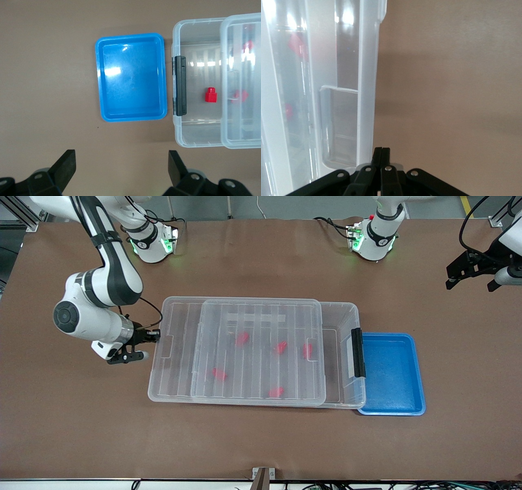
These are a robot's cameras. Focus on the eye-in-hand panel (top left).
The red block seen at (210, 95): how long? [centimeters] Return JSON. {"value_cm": 5.9}
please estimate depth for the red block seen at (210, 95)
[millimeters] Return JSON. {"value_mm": 603}
